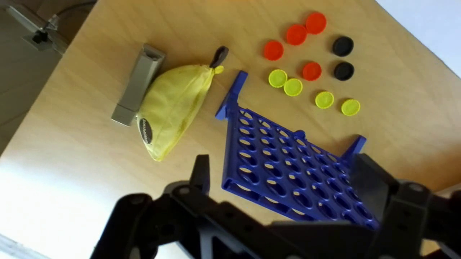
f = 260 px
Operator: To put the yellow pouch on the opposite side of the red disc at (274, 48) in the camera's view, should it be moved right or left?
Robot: Right.
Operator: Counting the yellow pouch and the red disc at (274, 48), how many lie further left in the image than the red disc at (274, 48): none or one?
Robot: One.
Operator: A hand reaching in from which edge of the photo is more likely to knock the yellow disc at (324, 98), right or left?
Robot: Right.
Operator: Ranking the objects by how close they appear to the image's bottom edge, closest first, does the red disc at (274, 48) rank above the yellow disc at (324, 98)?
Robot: No.
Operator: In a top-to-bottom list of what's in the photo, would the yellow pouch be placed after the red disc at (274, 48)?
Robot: Yes.
